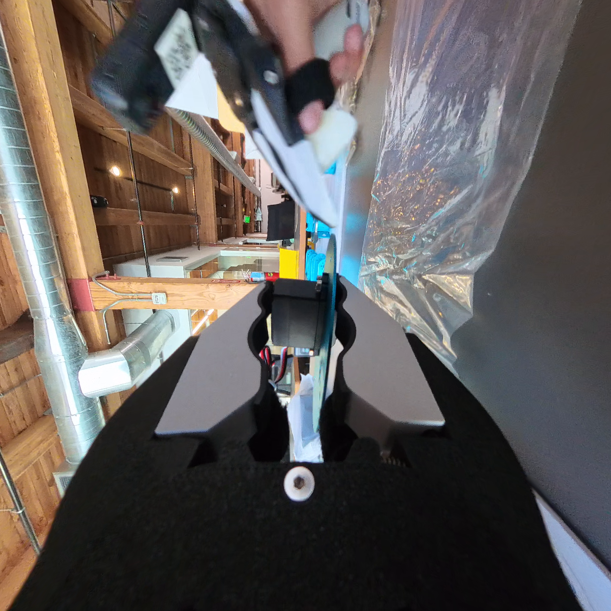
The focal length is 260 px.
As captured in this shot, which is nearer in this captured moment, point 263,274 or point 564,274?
point 564,274

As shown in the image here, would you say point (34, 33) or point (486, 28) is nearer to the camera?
point (486, 28)

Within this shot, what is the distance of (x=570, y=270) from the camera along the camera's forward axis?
8.1cm

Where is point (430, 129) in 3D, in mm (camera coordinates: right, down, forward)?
(77, -109, 159)

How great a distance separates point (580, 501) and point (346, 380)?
0.081 metres

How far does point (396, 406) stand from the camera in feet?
0.225

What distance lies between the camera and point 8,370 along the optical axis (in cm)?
244.7

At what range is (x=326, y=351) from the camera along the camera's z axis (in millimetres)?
121

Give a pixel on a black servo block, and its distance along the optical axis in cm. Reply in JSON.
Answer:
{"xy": [296, 314], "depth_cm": 14.7}

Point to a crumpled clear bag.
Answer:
(430,205)

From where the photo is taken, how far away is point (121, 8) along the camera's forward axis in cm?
375.0

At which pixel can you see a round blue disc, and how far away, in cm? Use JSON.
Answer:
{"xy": [328, 317], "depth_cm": 12.8}

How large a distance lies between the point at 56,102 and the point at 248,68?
3.305 meters

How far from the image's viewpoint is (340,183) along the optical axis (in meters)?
0.396

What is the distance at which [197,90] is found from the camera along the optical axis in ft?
3.559

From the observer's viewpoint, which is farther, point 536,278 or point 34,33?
point 34,33

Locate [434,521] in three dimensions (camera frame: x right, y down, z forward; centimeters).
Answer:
(2.3, 3.8, 4.5)

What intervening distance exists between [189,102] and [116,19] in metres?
4.299

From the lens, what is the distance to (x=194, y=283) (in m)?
2.683

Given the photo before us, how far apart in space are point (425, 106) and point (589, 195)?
0.424ft
